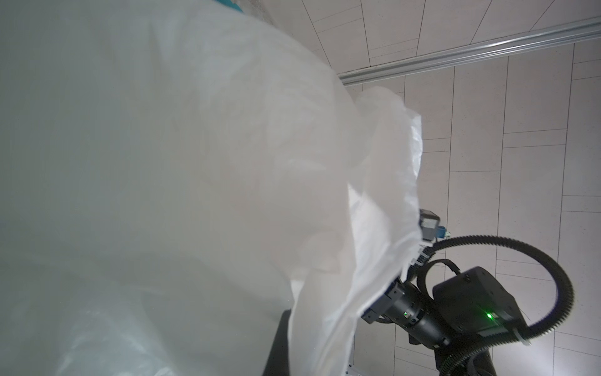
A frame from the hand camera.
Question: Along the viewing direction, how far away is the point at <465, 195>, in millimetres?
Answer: 672 millimetres

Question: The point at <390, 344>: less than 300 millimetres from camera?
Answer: no

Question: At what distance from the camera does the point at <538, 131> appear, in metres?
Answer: 0.605 metres

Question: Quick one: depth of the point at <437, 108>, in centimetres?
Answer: 68.8 centimetres

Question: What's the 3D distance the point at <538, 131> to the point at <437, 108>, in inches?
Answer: 10.5 inches

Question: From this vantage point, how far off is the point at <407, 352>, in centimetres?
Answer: 73.6 centimetres

